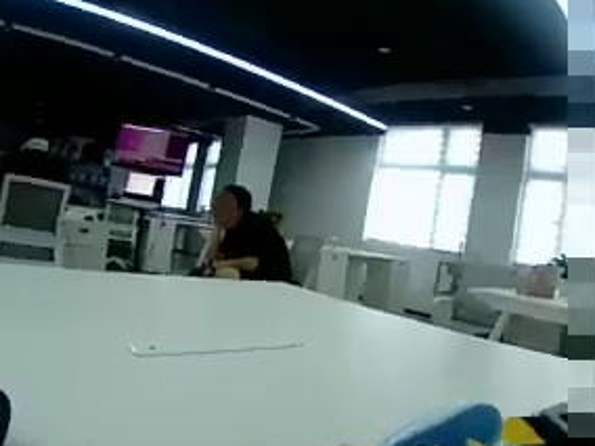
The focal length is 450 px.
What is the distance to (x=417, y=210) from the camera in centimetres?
506.2

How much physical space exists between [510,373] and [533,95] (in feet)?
12.40

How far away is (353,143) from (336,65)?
1.80 meters

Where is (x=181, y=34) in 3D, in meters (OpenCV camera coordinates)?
(-1.176, -1.742, 3.826)

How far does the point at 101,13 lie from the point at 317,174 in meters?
3.75

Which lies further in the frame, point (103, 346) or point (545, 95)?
point (545, 95)

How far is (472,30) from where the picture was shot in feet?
10.00

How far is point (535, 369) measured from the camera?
0.66m

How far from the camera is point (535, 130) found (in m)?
4.17

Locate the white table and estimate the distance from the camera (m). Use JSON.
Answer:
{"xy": [191, 436], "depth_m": 0.348}

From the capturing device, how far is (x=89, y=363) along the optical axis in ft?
1.52

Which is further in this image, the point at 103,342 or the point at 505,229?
the point at 505,229

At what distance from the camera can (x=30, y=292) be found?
0.71 meters

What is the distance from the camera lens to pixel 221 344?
2.084 ft

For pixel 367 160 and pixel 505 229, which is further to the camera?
pixel 367 160

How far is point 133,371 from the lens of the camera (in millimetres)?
471

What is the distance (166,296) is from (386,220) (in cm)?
463.7

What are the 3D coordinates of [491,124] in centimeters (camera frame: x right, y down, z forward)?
(213.9, -114.4, 456.4)
